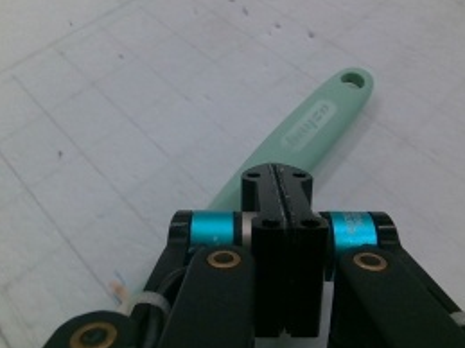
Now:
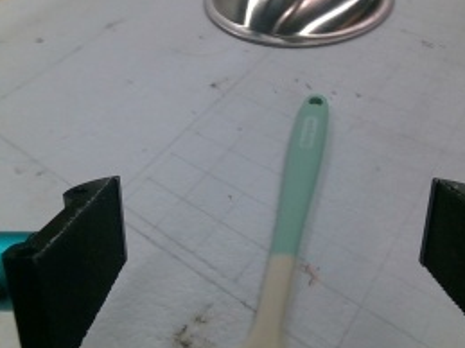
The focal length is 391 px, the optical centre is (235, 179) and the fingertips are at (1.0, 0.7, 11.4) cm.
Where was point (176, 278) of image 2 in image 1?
out of view
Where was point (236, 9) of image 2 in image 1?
out of view
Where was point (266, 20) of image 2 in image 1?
out of view
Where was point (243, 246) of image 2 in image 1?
[41, 235]
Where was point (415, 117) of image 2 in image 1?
[383, 80]
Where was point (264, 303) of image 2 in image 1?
[30, 335]
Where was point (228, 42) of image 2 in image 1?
out of view
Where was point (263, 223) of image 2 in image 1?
[86, 203]
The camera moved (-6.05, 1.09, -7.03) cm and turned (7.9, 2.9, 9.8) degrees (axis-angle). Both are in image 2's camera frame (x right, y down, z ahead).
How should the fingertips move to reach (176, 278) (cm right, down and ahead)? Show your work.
Same point in image 1: out of view, so can't triangulate
Estimated depth ≈ 16.9 cm
Right of the camera = (x − centre x) × depth / focal length = (176 − 235) × 16.9 / 391 = -2.6 cm
Down from the camera = (y − centre y) × depth / focal length = (278 − 179) × 16.9 / 391 = 4.3 cm
Offset = (right, down, depth) − fingertips = (-2.6, 4.3, 16.9) − (1.0, 0.7, 11.4) = (-3.6, 3.6, 5.5) cm
If I closed now, would that point be between the fingertips? no
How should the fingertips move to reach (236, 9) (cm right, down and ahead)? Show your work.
Same point in image 1: out of view, so can't triangulate
Estimated depth ≈ 29.7 cm
Right of the camera = (x − centre x) × depth / focal length = (236 − 235) × 29.7 / 391 = 0.1 cm
Down from the camera = (y − centre y) × depth / focal length = (9 − 179) × 29.7 / 391 = -12.9 cm
Offset = (right, down, depth) − fingertips = (0.1, -12.9, 29.7) − (1.0, 0.7, 11.4) = (-0.9, -13.6, 18.3) cm
If I closed now, would that point be between the fingertips? no
